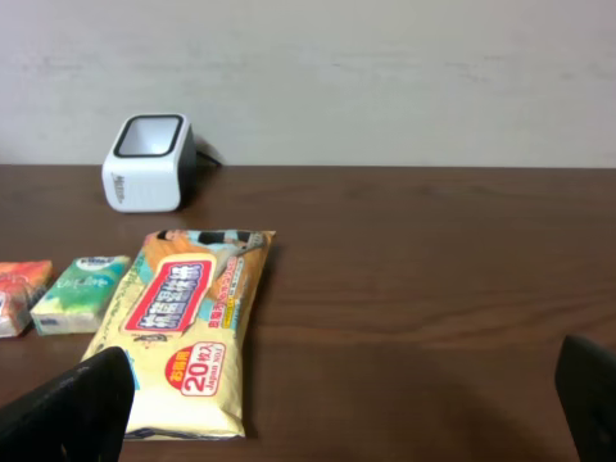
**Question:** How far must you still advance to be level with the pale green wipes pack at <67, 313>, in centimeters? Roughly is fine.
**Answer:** 18

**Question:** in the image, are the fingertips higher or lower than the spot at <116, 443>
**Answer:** higher

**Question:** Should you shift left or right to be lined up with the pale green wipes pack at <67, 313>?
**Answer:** left

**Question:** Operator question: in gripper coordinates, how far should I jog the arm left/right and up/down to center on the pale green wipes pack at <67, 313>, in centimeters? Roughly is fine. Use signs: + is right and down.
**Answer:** -20, 12

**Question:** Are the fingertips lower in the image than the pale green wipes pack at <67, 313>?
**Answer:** yes

